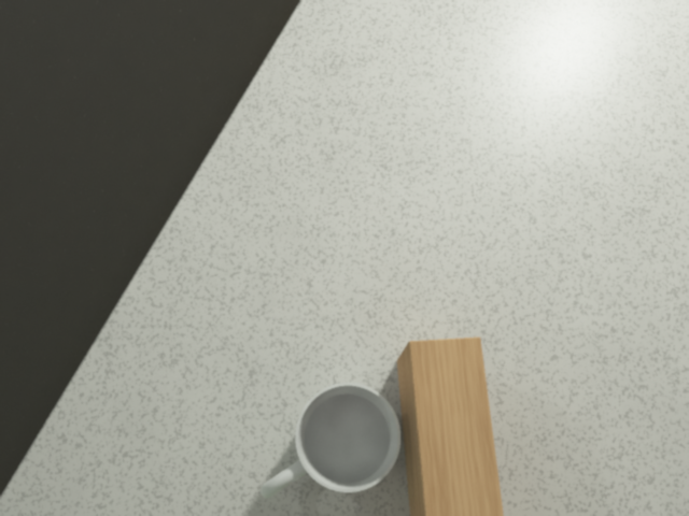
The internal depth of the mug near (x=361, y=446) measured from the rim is 6 centimeters.
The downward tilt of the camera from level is 72 deg.
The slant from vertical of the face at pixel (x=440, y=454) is 90 deg.
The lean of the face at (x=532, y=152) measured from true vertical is 90 deg.
